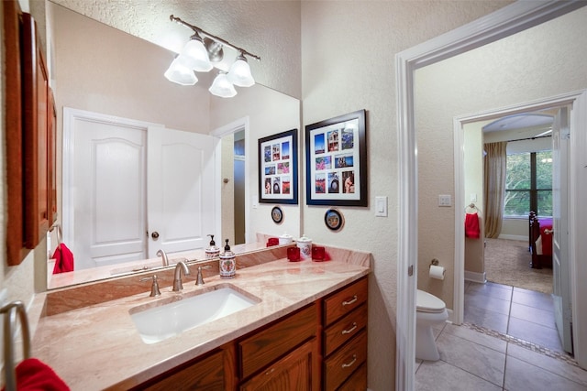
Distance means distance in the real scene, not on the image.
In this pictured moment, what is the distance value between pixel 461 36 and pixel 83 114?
1.80 metres

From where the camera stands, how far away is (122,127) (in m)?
1.12

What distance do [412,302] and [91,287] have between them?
1.61 meters

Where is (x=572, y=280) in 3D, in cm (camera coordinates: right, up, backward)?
(210, -64, -177)

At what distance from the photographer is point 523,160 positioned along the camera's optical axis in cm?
577

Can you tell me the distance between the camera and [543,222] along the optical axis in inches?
156

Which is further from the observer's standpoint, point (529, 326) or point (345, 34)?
point (529, 326)

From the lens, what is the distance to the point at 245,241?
1632 mm

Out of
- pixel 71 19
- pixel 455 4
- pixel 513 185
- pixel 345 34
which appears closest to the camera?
pixel 71 19

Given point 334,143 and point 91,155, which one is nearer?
point 91,155

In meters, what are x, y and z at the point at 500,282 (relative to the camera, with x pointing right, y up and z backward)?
(2.92, -1.23, -3.33)

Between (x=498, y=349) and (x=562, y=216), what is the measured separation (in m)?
1.21

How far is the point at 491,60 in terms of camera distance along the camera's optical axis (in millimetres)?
2312

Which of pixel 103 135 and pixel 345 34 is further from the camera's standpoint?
pixel 345 34

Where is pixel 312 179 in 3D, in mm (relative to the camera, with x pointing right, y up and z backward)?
(143, 126, -1802)

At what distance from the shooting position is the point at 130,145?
1.15 metres

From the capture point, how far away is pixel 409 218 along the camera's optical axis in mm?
1356

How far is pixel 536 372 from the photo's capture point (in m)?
1.70

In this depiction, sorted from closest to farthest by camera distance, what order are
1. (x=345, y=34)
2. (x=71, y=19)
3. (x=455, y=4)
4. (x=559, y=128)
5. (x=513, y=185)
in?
(x=71, y=19)
(x=455, y=4)
(x=345, y=34)
(x=559, y=128)
(x=513, y=185)

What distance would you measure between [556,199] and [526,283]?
1.83 m

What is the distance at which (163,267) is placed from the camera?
3.90ft

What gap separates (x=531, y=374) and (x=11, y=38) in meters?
3.13

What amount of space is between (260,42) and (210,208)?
117cm
